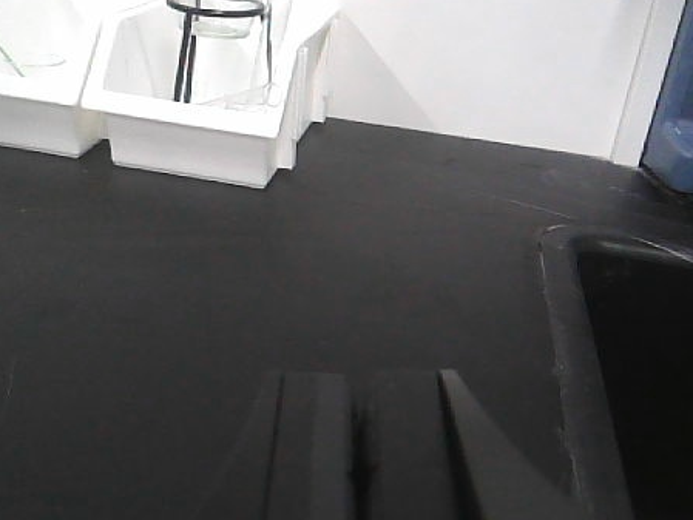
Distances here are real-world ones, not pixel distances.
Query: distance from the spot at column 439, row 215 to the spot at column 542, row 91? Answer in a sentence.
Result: The Euclidean distance from the spot at column 439, row 215 to the spot at column 542, row 91 measures 0.227 m.
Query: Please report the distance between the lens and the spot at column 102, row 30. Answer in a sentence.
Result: The z-distance from the camera to the spot at column 102, row 30 is 0.591 m.
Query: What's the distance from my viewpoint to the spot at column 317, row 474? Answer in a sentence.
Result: In this image, the depth of the spot at column 317, row 474 is roughly 0.090 m.
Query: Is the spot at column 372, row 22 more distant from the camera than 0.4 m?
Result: yes
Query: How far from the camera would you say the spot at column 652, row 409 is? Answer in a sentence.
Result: The estimated depth of the spot at column 652, row 409 from the camera is 0.625 m.
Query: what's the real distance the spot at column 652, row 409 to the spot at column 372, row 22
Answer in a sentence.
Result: The distance of the spot at column 652, row 409 from the spot at column 372, row 22 is about 0.434 m.
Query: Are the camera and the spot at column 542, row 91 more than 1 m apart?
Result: no
